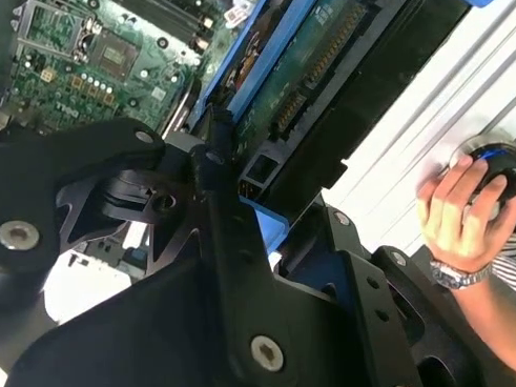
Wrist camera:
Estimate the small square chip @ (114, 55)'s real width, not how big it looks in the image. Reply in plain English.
The width across the small square chip @ (114, 55) works out to 0.041 metres.
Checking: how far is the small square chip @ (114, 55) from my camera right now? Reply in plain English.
The range from the camera to the small square chip @ (114, 55) is 0.426 metres.
